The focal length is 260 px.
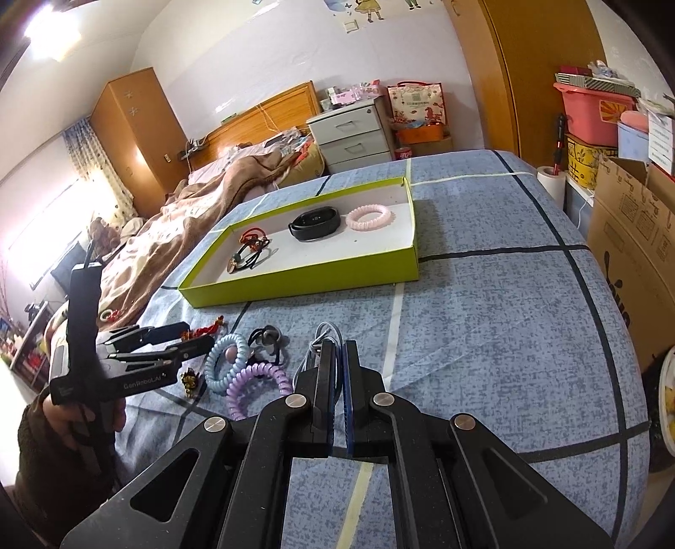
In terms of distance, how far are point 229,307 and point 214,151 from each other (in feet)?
7.420

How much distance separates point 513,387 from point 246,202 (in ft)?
1.953

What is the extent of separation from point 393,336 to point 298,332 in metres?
0.078

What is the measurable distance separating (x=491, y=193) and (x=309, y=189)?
316mm

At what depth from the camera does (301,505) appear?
0.104 m

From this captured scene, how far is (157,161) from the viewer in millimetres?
1748

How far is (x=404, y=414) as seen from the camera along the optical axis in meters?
0.070

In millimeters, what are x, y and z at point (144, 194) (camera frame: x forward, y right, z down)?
(1963, -1913, -886)

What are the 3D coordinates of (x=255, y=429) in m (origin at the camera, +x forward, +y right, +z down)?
(0.063, -0.023, 0.041)

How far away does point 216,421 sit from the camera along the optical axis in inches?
2.54

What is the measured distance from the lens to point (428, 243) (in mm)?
230

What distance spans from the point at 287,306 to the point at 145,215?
9.428ft

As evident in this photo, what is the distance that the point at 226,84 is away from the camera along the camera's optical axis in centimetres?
153.8

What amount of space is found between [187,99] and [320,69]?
53.34 inches

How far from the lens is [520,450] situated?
0.282 feet

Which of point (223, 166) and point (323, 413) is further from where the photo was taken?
point (223, 166)

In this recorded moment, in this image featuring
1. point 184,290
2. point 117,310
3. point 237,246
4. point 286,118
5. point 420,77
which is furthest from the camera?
point 286,118

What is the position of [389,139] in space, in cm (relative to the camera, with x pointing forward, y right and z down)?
(128.3, 30.4, -81.5)

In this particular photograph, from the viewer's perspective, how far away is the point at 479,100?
1.090 metres

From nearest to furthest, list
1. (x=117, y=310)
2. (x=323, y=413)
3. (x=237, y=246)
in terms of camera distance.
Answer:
(x=323, y=413)
(x=237, y=246)
(x=117, y=310)

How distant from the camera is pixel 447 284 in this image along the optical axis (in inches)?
7.38

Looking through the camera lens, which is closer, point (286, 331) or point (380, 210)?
point (286, 331)
